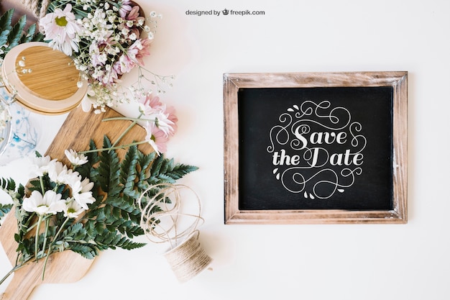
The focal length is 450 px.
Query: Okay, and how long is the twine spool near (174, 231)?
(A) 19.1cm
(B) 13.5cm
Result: B
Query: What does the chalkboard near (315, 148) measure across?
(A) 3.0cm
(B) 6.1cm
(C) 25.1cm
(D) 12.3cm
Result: C
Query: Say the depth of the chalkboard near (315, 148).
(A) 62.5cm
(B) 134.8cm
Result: A
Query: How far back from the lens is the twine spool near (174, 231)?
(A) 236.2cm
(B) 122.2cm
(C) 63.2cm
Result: C
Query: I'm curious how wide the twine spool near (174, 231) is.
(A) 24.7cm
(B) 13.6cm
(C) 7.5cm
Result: C
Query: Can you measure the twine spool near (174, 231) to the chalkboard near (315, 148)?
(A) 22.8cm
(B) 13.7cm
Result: A
